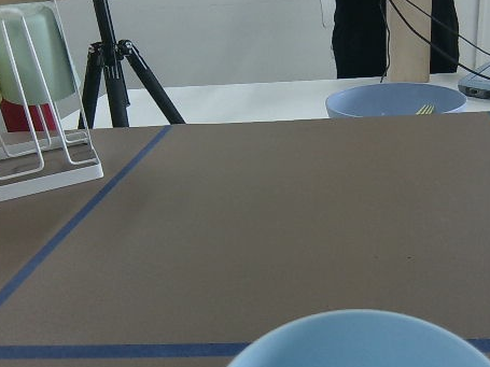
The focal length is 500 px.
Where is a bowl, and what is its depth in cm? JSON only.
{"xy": [374, 100], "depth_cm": 78.4}
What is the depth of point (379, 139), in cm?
54.4
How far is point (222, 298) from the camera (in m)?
0.302
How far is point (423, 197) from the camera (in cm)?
41.0
